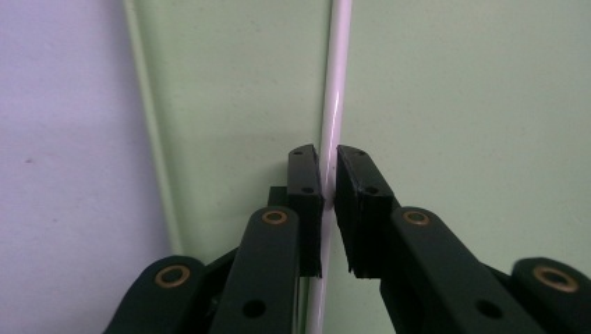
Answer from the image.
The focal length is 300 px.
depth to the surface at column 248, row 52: 11 cm
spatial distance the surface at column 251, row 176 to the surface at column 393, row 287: 6 cm
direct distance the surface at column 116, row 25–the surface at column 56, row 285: 8 cm
